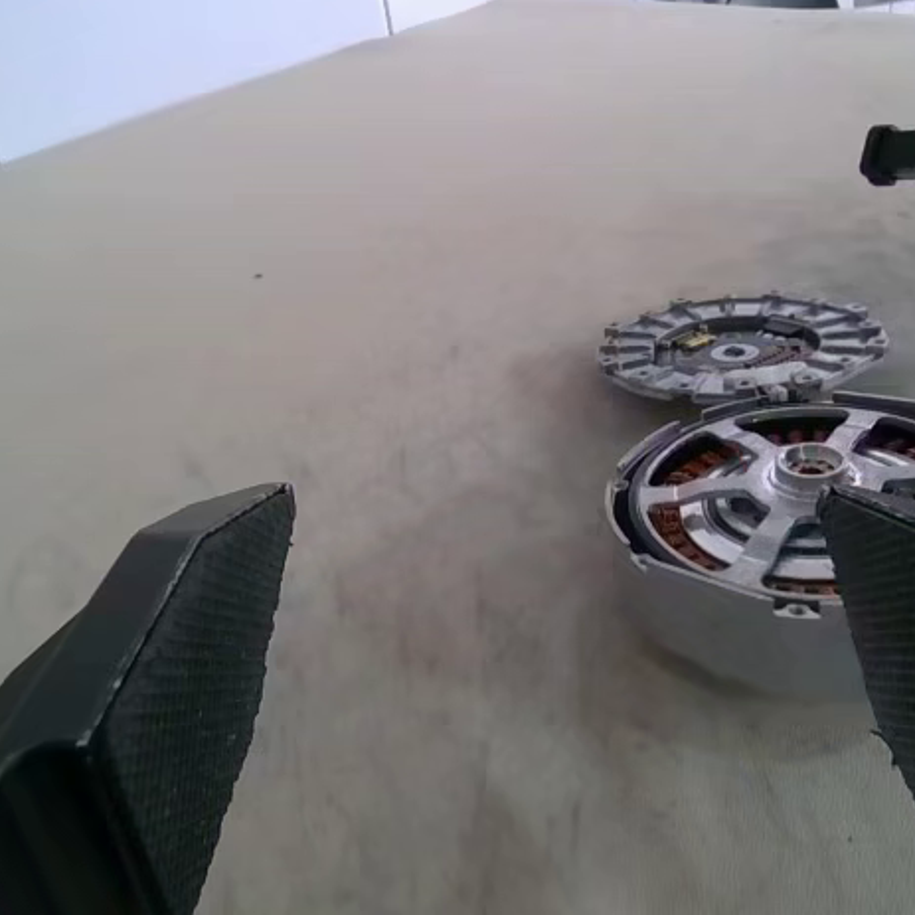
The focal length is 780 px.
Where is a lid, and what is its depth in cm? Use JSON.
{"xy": [773, 346], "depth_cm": 24.4}
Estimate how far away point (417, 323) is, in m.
0.30
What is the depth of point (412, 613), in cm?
19.2
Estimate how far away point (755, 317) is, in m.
0.26
